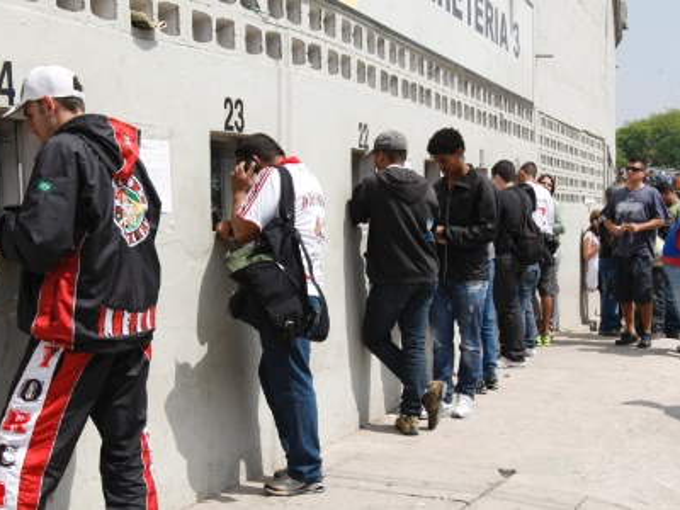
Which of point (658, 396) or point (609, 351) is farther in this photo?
point (609, 351)

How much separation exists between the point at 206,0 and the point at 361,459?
2556mm

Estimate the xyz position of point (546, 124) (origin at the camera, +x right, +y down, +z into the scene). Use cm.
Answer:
(260, -164, 1300)

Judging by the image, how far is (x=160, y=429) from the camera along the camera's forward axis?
453 cm

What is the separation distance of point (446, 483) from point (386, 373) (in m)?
1.75

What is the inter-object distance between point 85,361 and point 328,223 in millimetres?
2647

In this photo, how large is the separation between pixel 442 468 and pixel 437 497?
0.56m

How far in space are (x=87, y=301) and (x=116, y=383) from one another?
0.42 meters

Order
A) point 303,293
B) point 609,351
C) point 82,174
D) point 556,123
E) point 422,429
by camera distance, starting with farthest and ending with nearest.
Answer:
point 556,123
point 609,351
point 422,429
point 303,293
point 82,174

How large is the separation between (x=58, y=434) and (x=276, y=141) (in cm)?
221

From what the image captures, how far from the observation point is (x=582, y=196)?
1527 cm

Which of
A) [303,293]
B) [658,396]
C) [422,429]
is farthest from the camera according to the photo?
[658,396]

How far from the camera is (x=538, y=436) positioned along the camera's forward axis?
6455 mm

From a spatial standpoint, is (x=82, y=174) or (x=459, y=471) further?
(x=459, y=471)

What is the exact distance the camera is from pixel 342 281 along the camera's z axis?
6.20m

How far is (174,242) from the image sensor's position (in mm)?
4588

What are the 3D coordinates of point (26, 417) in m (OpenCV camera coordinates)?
(-1.03, 0.53, 3.42)

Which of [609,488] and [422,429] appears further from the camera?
[422,429]

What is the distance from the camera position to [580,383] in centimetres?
830

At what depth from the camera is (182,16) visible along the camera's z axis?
460 centimetres

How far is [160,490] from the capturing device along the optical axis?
14.9 ft

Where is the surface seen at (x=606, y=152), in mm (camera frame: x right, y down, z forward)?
(4906, -1896, 19021)

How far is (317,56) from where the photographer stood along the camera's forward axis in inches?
231
